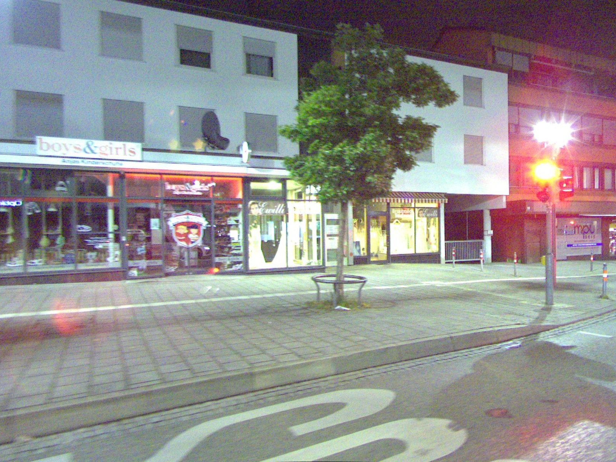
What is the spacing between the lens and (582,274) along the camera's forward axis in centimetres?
1493

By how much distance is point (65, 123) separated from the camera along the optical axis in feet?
43.8

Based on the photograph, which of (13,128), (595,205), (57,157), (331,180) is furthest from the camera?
(595,205)

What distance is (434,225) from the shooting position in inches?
757

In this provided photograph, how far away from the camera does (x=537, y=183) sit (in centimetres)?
863

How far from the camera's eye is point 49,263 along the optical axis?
1035 cm

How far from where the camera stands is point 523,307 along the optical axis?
7967mm

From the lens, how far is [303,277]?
1133 centimetres

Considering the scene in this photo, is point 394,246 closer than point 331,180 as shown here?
No

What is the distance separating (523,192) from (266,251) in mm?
16004

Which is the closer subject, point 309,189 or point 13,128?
point 309,189

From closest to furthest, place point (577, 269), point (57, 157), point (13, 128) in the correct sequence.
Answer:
point (57, 157) < point (13, 128) < point (577, 269)

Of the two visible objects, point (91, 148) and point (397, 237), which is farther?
point (397, 237)

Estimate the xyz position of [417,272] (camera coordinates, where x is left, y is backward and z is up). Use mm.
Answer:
(-4049, -13733, -1460)

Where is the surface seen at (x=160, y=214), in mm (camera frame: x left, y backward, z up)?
(5349, -14058, 565)

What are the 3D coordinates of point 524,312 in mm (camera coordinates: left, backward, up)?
(-4375, -7455, -1586)

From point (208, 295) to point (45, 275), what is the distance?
5058 mm

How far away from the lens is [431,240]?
752 inches

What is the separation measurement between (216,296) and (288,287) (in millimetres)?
1995

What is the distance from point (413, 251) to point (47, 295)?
48.9ft

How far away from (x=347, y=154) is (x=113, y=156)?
274 inches

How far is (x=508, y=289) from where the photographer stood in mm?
10256

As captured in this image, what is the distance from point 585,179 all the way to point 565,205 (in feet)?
22.1
